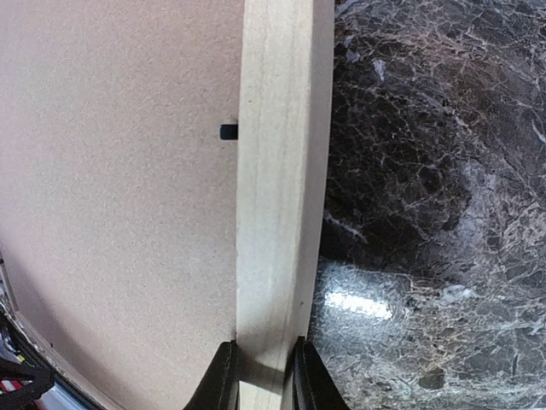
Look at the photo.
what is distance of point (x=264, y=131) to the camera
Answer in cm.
7.0 centimeters
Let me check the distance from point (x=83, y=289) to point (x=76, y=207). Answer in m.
0.061 meters
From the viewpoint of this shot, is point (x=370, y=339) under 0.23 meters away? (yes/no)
yes
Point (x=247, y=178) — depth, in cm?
7.5 centimeters
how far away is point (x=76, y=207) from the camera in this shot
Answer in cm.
15.5 centimeters
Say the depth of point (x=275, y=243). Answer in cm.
7.6 centimeters
